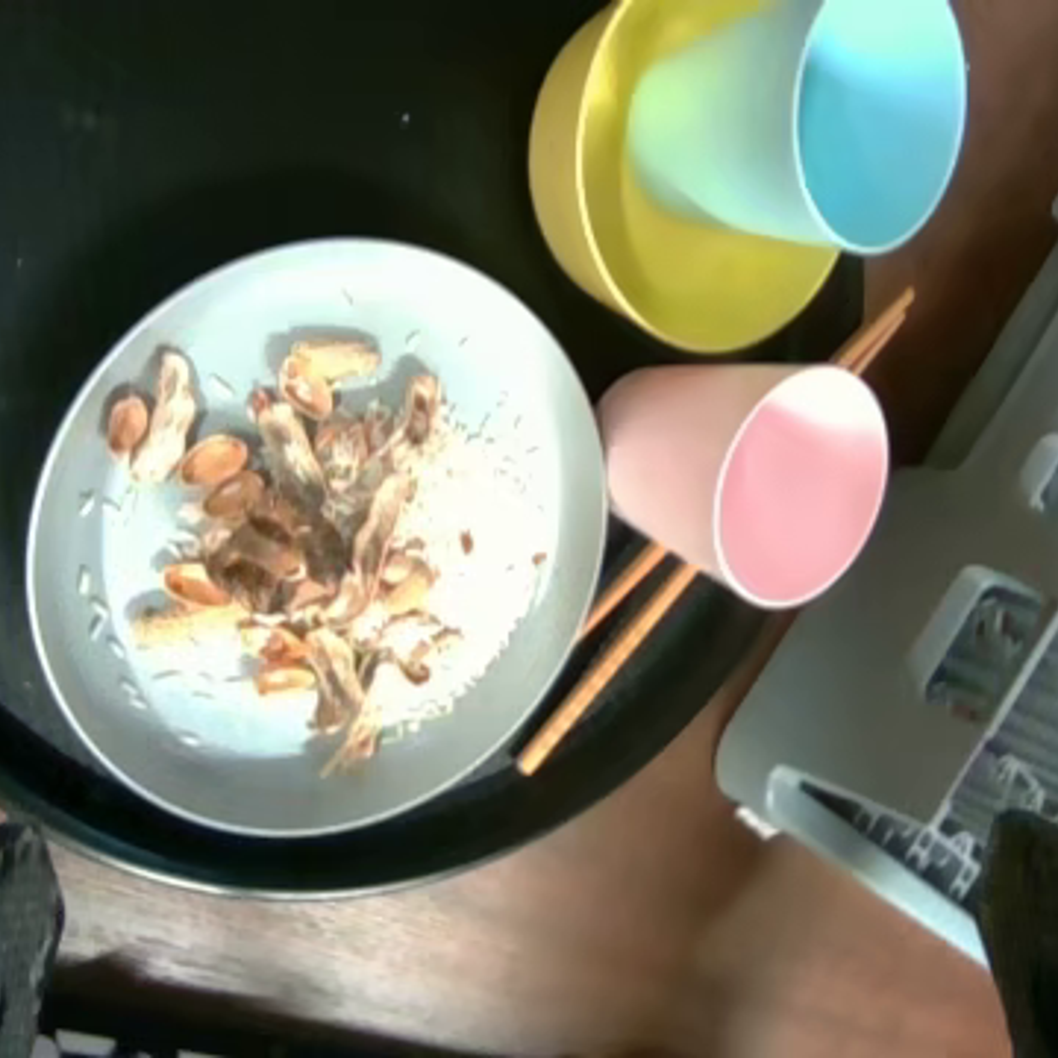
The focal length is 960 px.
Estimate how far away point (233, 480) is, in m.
0.279
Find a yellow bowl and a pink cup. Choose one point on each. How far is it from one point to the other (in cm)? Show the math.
Yellow bowl: pixel (709, 283), depth ~ 33.8 cm
Pink cup: pixel (695, 486), depth ~ 29.5 cm
Offset in the image plane ~ 7.5 cm
Depth offset = 33.8 - 29.5 = 4.3 cm
Total distance = sqrt(offset in the image plane**2 + depth offset**2) = sqrt(7.5**2 + 4.3**2) = 8.6 cm
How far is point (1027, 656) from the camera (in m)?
0.376
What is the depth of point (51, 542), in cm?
25.3
